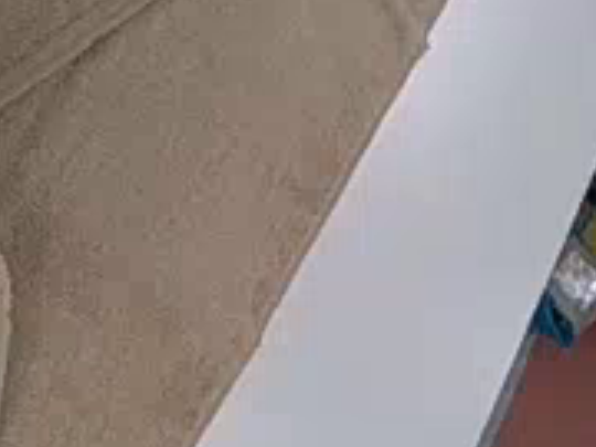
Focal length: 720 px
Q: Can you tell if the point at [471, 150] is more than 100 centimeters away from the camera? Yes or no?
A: No.
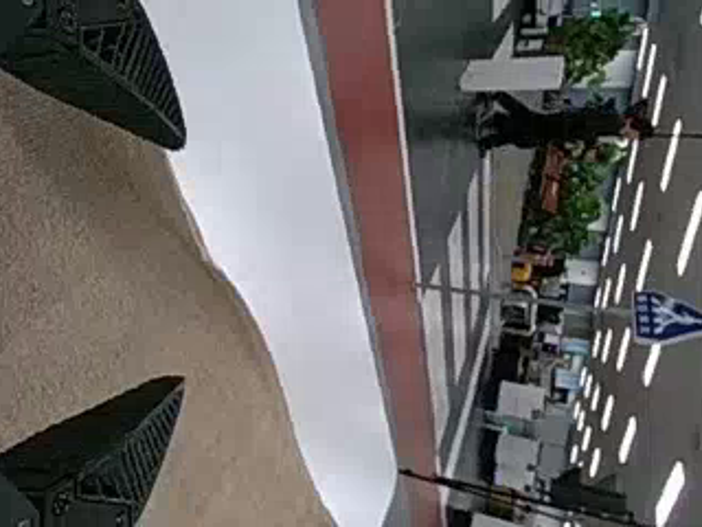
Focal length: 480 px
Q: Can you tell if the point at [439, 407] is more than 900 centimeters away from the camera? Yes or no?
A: No.
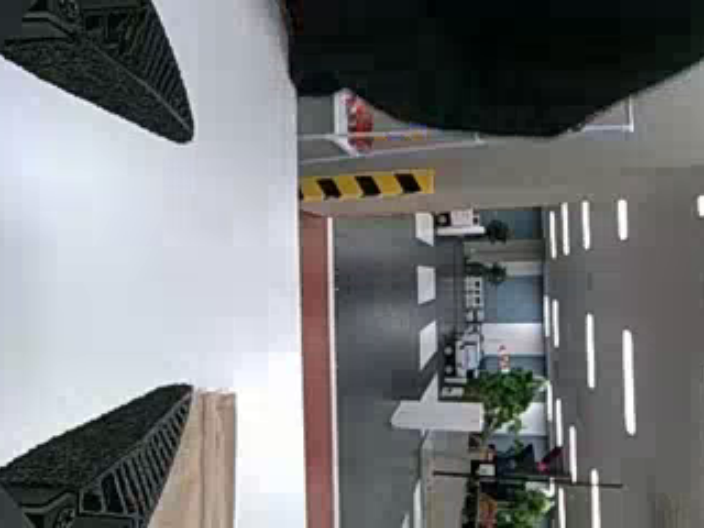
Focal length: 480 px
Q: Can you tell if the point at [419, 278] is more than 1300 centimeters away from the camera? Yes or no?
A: No.
